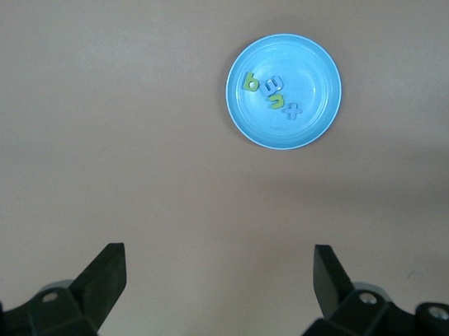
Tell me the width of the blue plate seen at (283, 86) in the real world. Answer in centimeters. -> About 20 centimeters across.
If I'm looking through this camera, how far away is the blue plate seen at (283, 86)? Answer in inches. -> Estimated at 22 inches.
